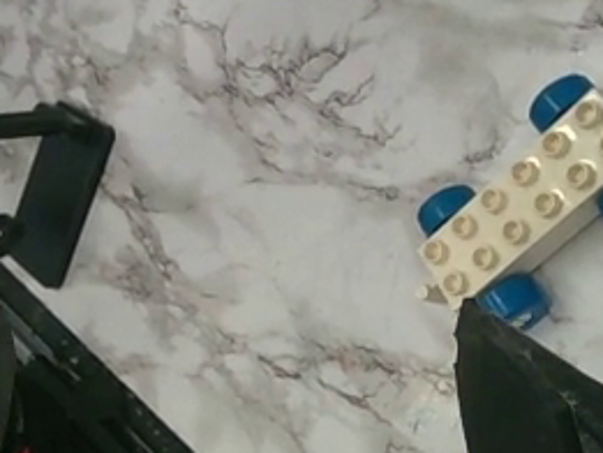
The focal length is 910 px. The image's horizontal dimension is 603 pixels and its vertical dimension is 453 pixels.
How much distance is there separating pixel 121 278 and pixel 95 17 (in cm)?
18.6

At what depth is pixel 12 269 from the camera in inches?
24.86

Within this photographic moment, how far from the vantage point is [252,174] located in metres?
0.48

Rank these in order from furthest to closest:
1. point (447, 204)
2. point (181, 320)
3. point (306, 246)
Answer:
point (181, 320) → point (306, 246) → point (447, 204)

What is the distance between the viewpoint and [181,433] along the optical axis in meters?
0.49

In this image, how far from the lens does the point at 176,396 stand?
1.637 feet

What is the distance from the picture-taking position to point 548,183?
340mm

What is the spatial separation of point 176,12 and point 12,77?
0.19m

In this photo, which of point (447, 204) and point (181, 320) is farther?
point (181, 320)

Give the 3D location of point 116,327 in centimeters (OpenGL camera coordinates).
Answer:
(-11.1, -6.0, -54.2)

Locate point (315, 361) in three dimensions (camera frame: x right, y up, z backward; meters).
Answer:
(0.006, -0.065, -0.438)

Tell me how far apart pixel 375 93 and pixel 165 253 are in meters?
0.16

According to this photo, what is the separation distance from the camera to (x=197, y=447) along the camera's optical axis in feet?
1.58

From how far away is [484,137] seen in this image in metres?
0.39

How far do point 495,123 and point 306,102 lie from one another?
4.40 inches

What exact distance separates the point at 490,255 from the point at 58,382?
0.33 metres

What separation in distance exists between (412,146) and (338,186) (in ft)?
0.15

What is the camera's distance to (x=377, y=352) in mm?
414

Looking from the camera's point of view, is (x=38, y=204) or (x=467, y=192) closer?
(x=467, y=192)

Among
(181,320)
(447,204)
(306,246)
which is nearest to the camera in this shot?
(447,204)

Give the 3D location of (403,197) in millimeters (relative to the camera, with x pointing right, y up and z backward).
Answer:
(46, 13, -417)

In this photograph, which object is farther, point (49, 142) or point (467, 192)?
point (49, 142)

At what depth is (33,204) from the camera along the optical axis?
2.002 ft
